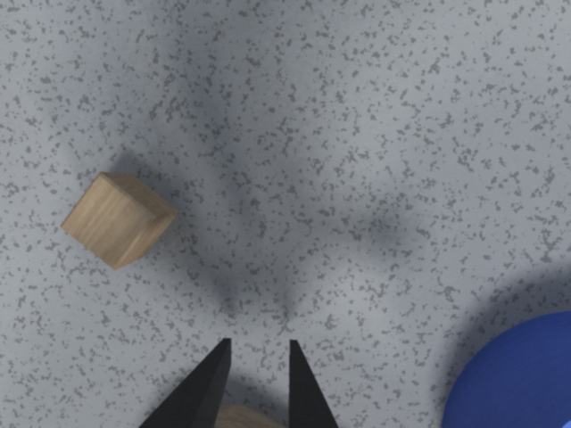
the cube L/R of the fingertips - Left.
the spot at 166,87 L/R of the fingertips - Left.
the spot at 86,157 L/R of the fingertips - Left.
